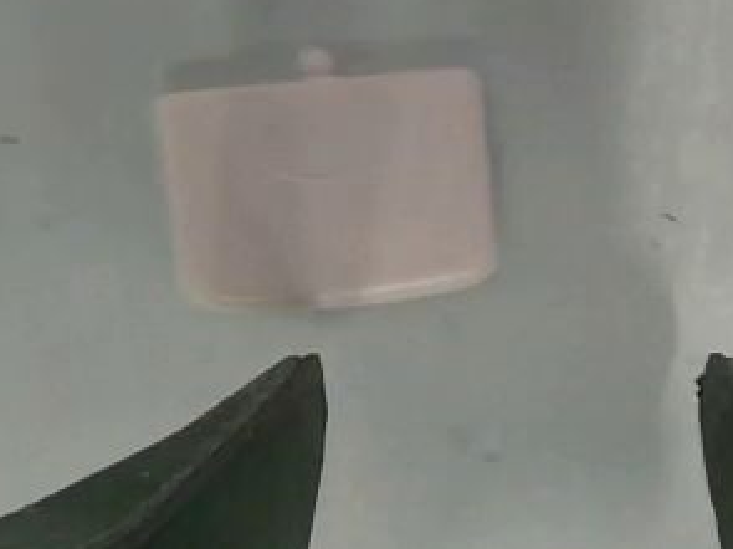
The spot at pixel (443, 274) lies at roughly 15.8 centimetres from the camera.
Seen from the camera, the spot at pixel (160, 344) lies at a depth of 16.4 centimetres.
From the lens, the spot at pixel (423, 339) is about 16.1 centimetres away.
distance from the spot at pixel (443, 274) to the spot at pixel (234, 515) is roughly 6.2 centimetres
